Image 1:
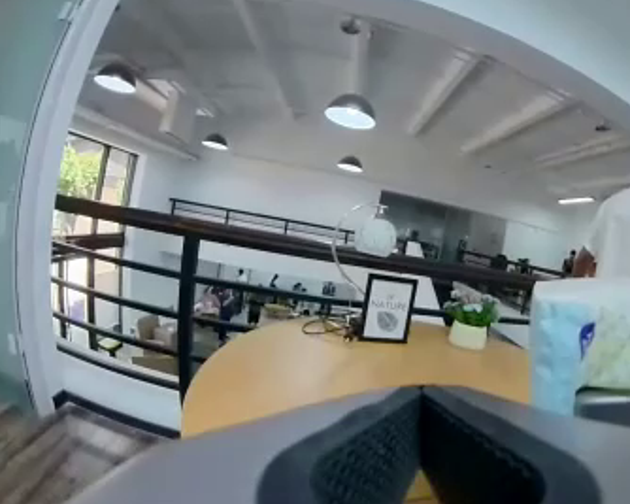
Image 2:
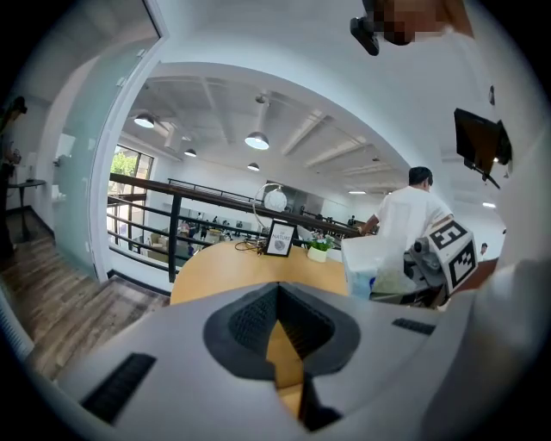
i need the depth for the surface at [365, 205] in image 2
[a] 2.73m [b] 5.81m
b
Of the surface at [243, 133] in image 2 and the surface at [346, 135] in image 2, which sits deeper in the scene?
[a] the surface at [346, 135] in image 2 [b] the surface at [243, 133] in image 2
b
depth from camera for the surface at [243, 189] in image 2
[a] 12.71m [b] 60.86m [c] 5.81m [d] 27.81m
c
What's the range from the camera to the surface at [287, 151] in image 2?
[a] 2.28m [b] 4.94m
b
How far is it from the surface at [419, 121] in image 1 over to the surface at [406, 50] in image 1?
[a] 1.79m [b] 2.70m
a
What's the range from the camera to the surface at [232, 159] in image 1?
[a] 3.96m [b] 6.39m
b
